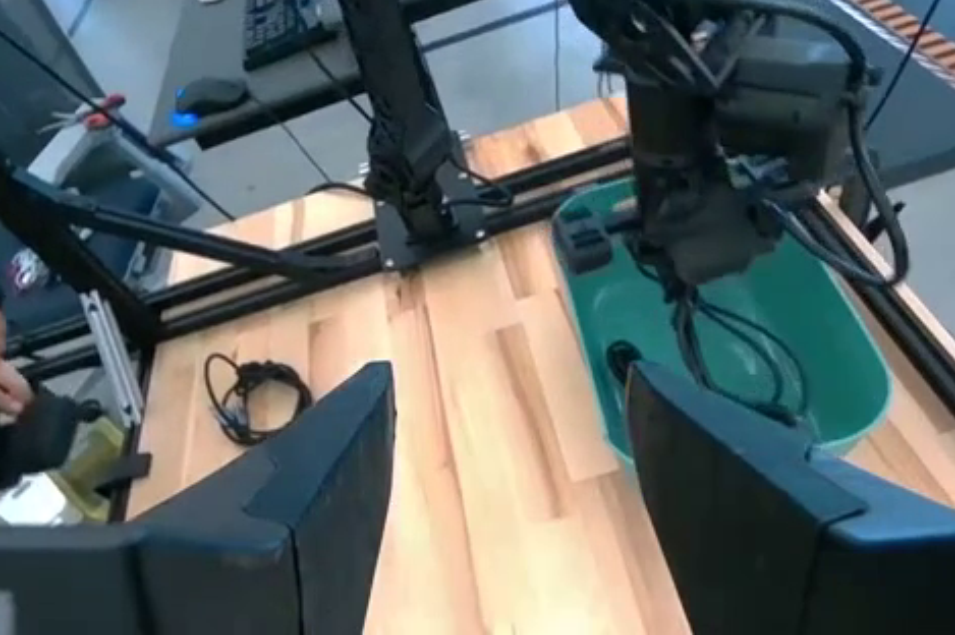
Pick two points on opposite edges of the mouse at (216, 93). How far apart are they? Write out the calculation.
Physical size ≈ 11.5 cm
Opposite edges: (177, 104), (248, 86)
Size in the image = √((248 − 177)² + (104 − 86)²) = 73 px
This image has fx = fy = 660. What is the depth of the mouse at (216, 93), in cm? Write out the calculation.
Depth = focal length × physical size / size in the image = 660 × 11.5 / 73 = 104.0 cm
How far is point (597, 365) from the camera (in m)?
0.609
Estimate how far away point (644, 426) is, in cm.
9.9
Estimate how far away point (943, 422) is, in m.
0.501
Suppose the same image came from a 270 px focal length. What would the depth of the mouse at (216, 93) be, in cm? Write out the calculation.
Depth = focal length × physical size / size in the image = 270 × 11.5 / 73 = 42.5 cm
